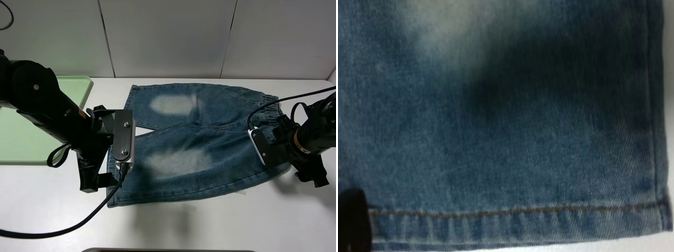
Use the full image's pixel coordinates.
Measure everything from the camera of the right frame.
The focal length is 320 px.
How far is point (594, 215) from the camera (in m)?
0.156
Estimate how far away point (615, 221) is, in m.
0.155
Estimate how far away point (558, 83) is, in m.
0.153
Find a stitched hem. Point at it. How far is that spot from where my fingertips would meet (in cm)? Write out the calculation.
Where the fingertips would meet: pixel (526, 216), depth ~ 10.2 cm
Stitched hem: pixel (513, 219), depth ~ 16.2 cm
Forward = object depth - fingertip depth = 16.2 - 10.2 = 6.0 cm
Right of the fingertips ~ -0.2 cm
Down from the fingertips ~ 2.3 cm
Total distance = sqrt(forward**2 + right**2 + down**2) = sqrt(6.0**2 + (-0.2)**2 + 2.3**2) = 6.4 cm
